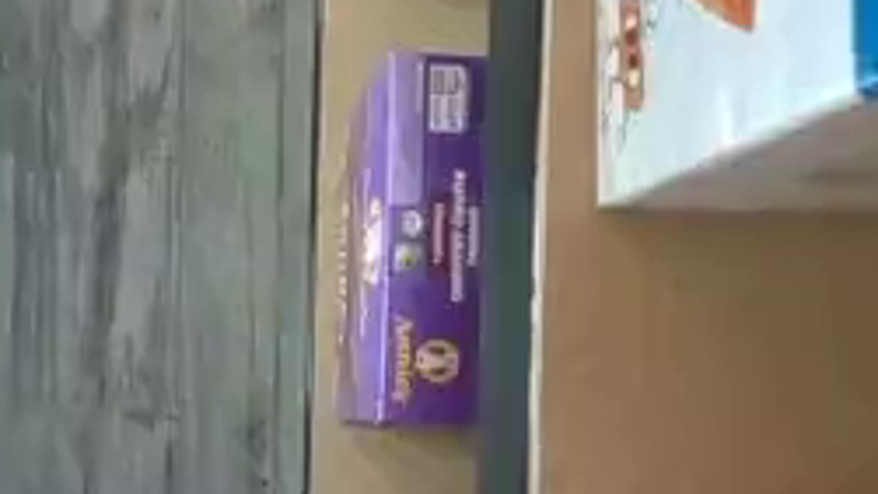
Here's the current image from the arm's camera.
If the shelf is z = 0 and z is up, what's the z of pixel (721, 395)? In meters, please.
0.000 metres.

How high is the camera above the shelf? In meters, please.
0.325 metres.

